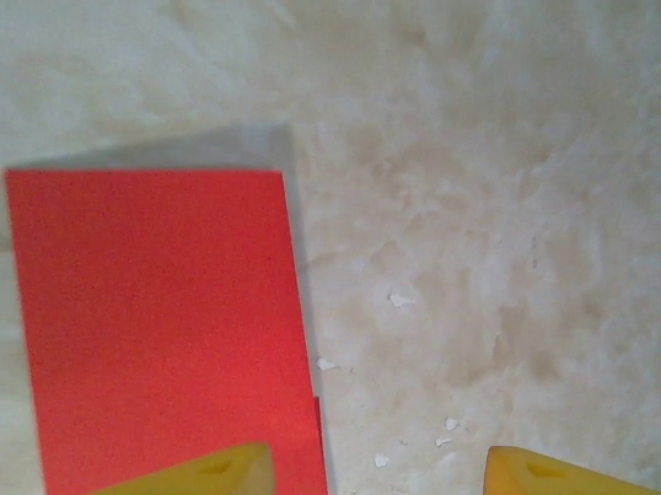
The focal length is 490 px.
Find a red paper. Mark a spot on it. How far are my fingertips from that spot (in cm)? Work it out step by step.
Where the fingertips would meet: pixel (379, 469), depth ≈ 9.4 cm
Red paper: pixel (157, 275), depth ≈ 18.3 cm
Ahead = object depth − fingertip depth = 18.3 − 9.4 = 8.9 cm
Right of the fingertips ≈ -8.3 cm
Down from the fingertips ≈ -4.1 cm
Straight-line distance = √(ahead² + right² + down²) = √(8.9² + (-8.3)² + (-4.1)²) = 12.8 cm
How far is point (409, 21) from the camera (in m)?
0.27
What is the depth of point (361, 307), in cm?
23.3
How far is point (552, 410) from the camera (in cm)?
30.5
